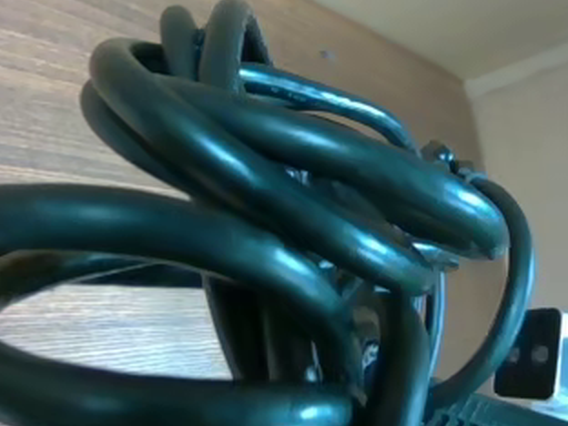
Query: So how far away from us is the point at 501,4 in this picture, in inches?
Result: around 27.8 inches
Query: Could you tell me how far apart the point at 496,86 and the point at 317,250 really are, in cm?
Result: around 89.7 centimeters
